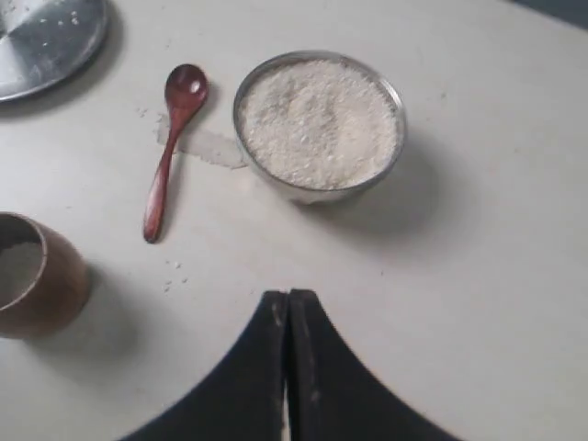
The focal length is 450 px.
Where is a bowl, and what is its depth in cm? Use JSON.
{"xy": [303, 195], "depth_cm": 33.3}
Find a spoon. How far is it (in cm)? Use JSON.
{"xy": [186, 86], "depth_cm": 43.2}
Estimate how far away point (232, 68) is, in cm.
46.5
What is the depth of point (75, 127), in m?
0.420
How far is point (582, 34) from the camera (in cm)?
52.0
